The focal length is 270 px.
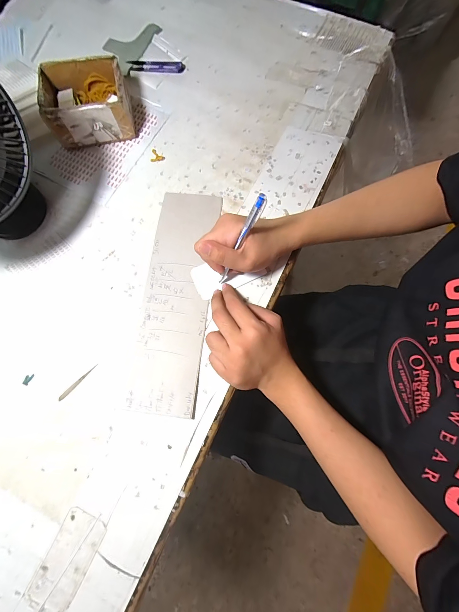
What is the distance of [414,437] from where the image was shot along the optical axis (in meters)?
0.27

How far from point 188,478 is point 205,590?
1.14 meters

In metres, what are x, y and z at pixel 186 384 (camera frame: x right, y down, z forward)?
(-0.055, 0.100, 0.342)

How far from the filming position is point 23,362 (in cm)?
35.9

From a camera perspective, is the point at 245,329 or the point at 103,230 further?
the point at 103,230

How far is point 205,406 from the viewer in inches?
13.35

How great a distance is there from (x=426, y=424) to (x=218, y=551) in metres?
1.13

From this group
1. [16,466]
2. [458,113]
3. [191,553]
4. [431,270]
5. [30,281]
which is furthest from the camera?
[458,113]

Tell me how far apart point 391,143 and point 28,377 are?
32.18 inches

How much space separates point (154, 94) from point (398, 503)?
67.6 centimetres

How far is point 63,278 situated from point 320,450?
1.355 ft

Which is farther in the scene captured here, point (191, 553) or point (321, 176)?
point (191, 553)

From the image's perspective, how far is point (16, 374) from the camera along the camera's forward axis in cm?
35.6

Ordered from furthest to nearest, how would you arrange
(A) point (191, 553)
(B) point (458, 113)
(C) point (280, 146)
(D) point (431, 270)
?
(B) point (458, 113), (A) point (191, 553), (C) point (280, 146), (D) point (431, 270)

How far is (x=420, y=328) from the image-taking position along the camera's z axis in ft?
0.95

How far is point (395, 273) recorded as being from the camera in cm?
126.3

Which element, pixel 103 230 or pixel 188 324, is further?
pixel 103 230

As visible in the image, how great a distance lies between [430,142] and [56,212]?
184.9cm

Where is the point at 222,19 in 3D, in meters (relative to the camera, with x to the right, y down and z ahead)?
(-0.013, -0.562, 0.525)

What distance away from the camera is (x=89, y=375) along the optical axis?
34.9 centimetres

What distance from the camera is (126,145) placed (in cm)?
44.8

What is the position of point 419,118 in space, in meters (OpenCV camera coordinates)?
(1.063, -1.047, 1.502)

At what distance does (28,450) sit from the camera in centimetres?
33.1
